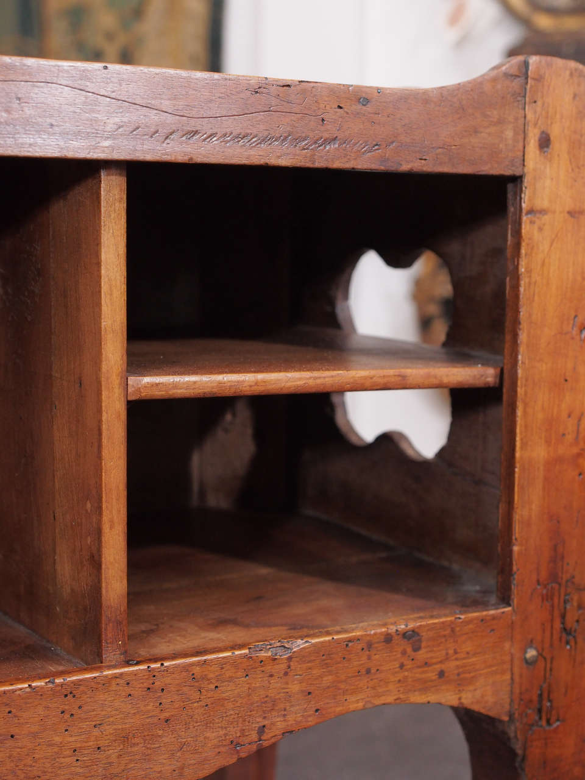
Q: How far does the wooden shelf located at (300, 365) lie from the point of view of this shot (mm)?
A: 906mm
